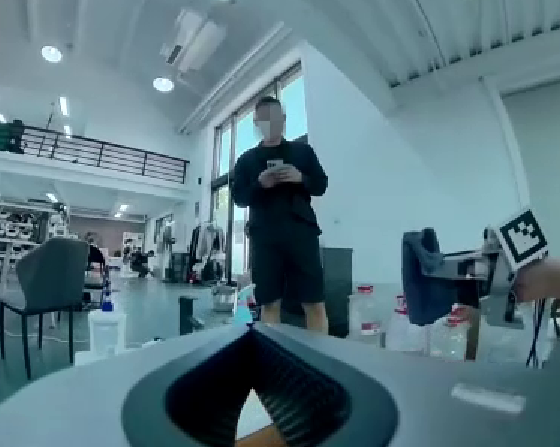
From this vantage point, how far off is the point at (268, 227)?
4.0 feet
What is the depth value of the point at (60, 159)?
12.8 feet
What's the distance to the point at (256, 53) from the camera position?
12.7 feet
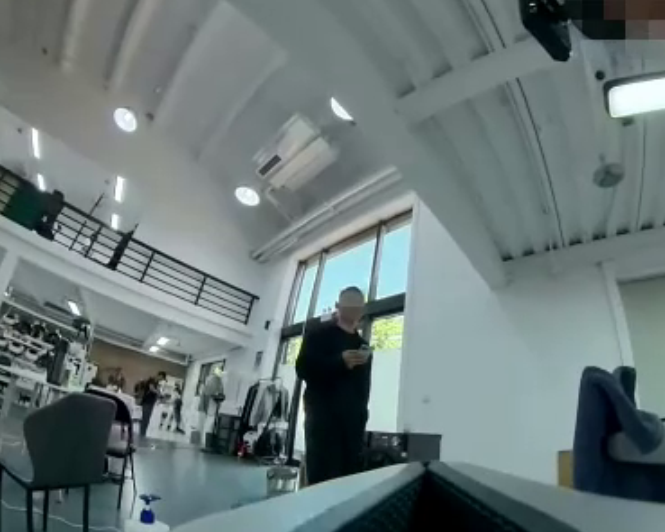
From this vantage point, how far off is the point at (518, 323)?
7.2 feet
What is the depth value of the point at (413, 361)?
9.4 feet
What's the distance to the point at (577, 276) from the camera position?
6.4 feet
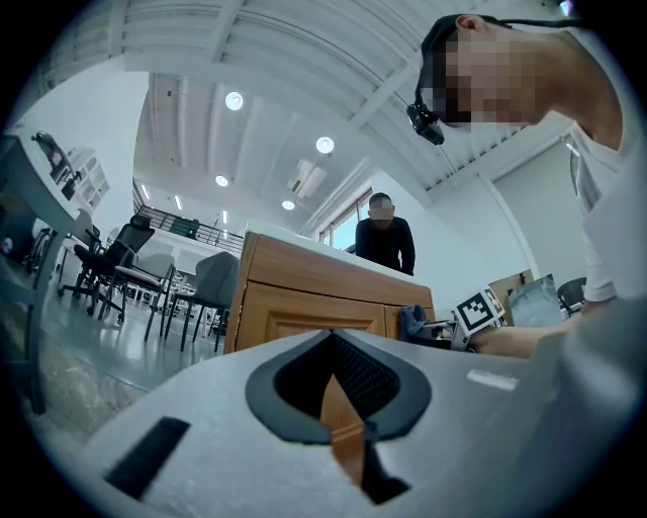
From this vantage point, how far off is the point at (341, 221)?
19.5 feet
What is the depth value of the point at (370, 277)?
1.1 feet
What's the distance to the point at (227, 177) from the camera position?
18.9 feet
